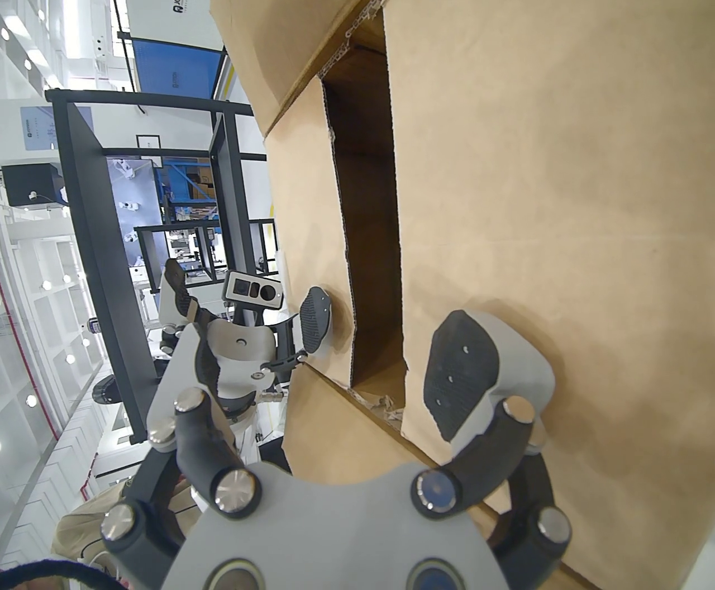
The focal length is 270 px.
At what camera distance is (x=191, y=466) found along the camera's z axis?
0.062 m

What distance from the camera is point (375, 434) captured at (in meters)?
0.184

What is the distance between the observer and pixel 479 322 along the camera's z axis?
8.7 cm

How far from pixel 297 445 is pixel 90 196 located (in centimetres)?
68.4

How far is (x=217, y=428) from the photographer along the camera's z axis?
7.4 centimetres

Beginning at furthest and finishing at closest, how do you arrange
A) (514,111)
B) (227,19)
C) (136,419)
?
1. (136,419)
2. (227,19)
3. (514,111)

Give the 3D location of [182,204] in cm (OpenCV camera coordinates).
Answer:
(-162.5, -89.3, 263.7)

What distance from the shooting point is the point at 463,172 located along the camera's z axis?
0.098 m

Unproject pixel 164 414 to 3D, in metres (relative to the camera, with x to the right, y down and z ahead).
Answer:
(-0.053, 0.035, 0.078)

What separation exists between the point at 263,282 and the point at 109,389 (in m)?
1.781

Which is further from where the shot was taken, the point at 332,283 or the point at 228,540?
the point at 332,283

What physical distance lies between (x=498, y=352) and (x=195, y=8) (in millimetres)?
2968

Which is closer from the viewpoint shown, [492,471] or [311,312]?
[492,471]

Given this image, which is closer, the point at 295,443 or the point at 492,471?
the point at 492,471

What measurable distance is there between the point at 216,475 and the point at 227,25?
1.044 ft

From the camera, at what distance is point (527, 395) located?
0.076 m

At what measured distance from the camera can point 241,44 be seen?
209mm

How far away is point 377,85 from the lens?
17.7 cm

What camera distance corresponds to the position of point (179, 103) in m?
0.491

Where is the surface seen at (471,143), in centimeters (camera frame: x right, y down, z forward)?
(4.5, -5.4, 9.3)

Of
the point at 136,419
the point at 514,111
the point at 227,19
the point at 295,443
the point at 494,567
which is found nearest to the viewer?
the point at 494,567

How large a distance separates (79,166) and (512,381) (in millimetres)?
790

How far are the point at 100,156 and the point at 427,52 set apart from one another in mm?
902
